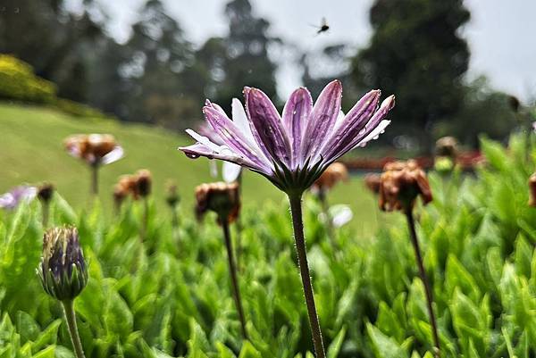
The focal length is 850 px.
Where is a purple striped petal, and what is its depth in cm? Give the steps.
Position in the image: (321, 120)
Opposite edges: (302, 163), (338, 80)
Span in pixels = √((338 - 302)² + (163 - 80)²) = 90 px
Actual span ≈ 2.5 cm
Distance from the camera = focal length · actual span / span in pixels = 850 · 2.5 / 90 = 23.6 cm
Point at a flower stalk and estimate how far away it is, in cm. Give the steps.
Position in the image: (405, 200)
Opposite edges: (397, 162), (439, 355)
Span in pixels = √((439 - 397)² + (355 - 162)²) = 198 px
Actual span ≈ 7.2 cm
Distance from the camera = focal length · actual span / span in pixels = 850 · 7.2 / 198 = 30.9 cm
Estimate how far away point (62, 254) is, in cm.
26.4
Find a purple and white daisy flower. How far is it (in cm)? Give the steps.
Position in the image: (291, 134)
Opposite edges: (179, 148), (389, 121)
Span in pixels = √((389 - 179)² + (148 - 121)²) = 212 px
Actual span ≈ 5.8 cm
Distance from the camera = focal length · actual span / span in pixels = 850 · 5.8 / 212 = 23.3 cm
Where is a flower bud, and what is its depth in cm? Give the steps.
Position in the image: (62, 264)
Opposite edges: (60, 228), (64, 300)
Span in pixels = √((64 - 60)² + (300 - 228)²) = 72 px
Actual span ≈ 2.2 cm
Distance from the camera = focal length · actual span / span in pixels = 850 · 2.2 / 72 = 26.0 cm
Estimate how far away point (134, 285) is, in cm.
36.4
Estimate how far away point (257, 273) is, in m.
0.408
